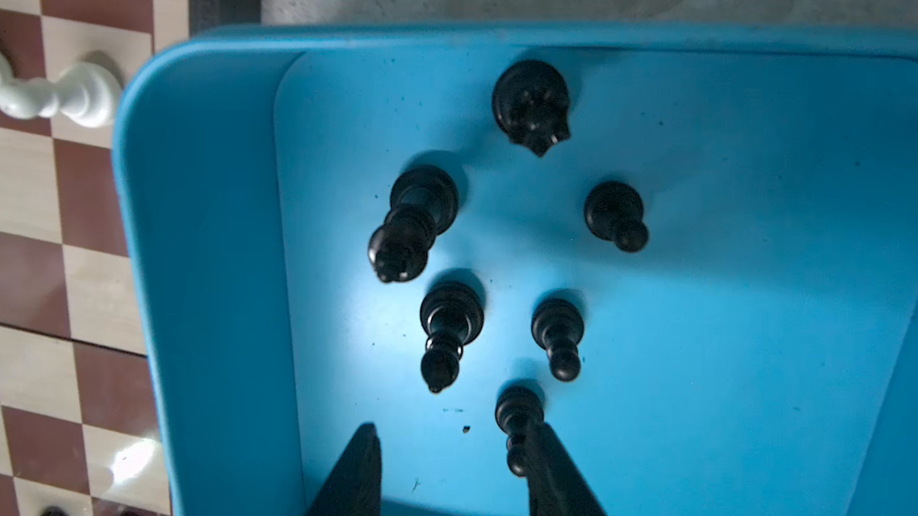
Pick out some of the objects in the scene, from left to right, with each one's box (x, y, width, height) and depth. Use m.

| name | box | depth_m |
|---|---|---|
| black chess piece | [368, 165, 91, 118] | 0.111 |
| black chess piece | [420, 281, 64, 113] | 0.125 |
| black chess piece | [531, 298, 54, 84] | 0.125 |
| black chess piece | [584, 181, 65, 72] | 0.112 |

